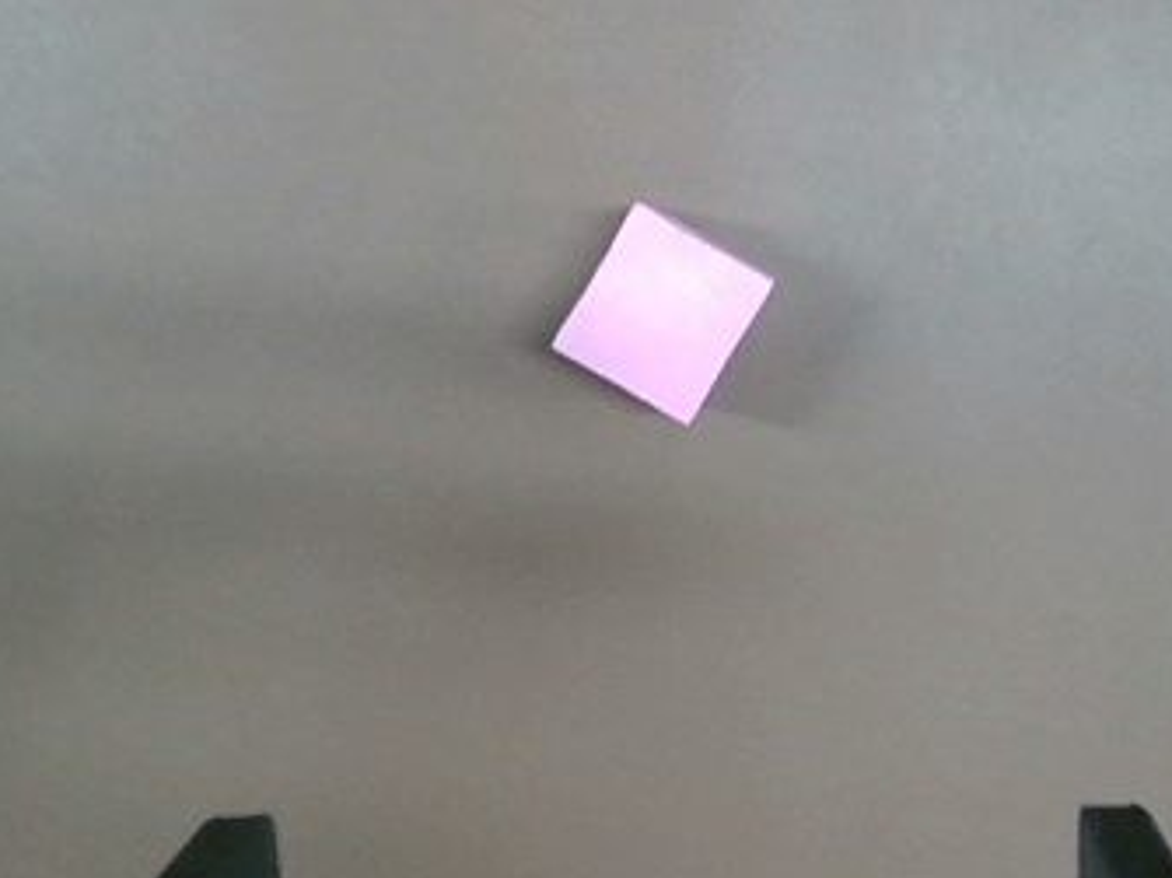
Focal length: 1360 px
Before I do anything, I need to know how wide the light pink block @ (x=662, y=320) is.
0.06 m

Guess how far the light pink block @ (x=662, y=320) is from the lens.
0.50 m

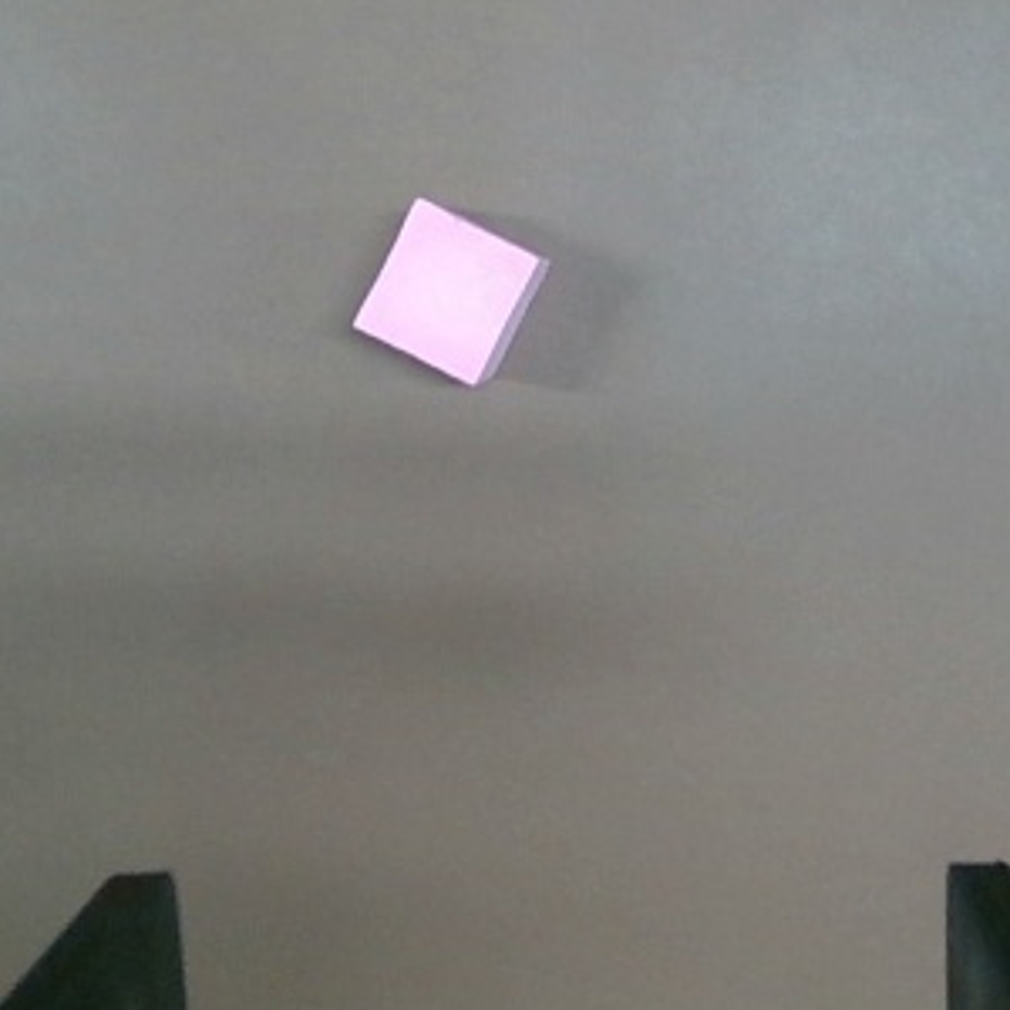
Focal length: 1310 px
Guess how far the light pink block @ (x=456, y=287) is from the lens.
0.56 m

